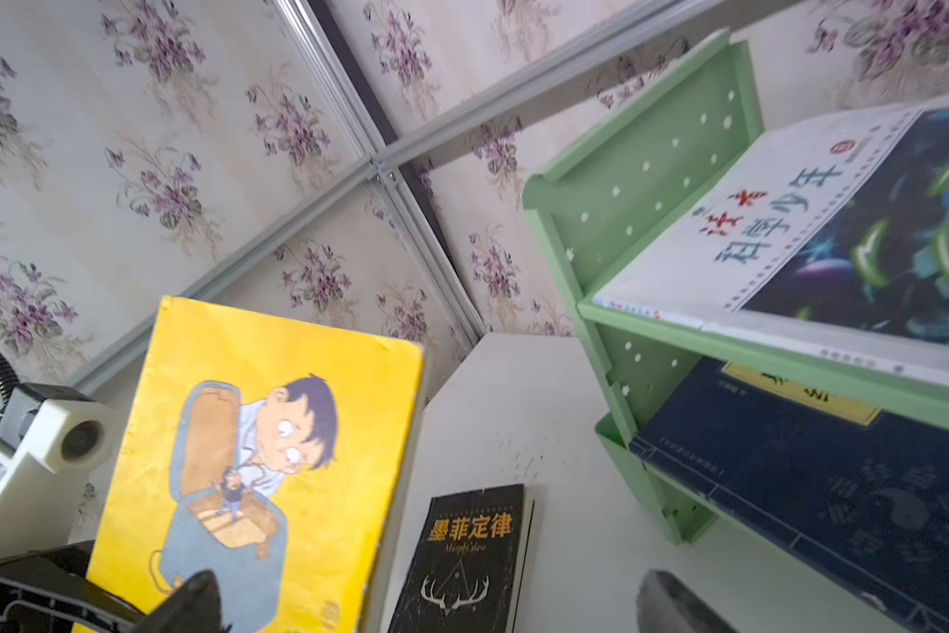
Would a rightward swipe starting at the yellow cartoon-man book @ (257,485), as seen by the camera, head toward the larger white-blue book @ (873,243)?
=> yes
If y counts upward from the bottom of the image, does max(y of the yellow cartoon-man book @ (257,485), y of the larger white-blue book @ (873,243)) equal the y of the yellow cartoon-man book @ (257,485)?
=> no
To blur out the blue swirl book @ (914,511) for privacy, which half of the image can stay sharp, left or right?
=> left
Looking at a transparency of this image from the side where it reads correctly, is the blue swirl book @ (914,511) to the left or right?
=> right
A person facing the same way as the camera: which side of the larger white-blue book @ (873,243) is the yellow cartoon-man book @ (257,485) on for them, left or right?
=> left
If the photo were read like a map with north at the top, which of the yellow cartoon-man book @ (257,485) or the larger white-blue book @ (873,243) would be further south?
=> the yellow cartoon-man book
